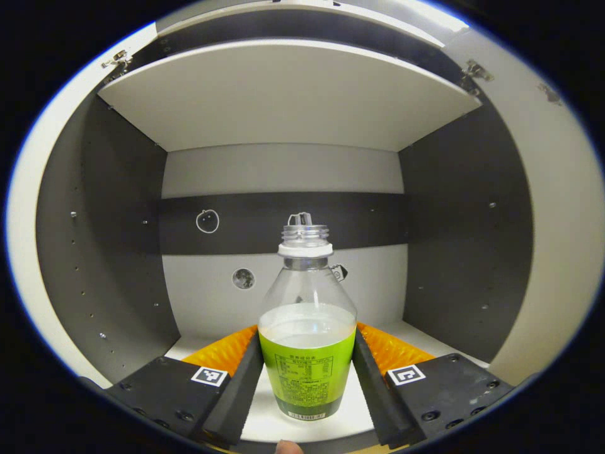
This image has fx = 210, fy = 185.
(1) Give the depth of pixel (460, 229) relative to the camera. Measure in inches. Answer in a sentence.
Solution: That's 9.3 inches.
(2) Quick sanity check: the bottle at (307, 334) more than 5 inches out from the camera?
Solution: Nope
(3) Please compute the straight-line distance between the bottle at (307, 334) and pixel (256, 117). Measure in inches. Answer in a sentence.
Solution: I get 12.3 inches.
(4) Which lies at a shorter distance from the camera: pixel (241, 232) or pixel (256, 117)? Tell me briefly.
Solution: Pixel (256, 117), it seems.
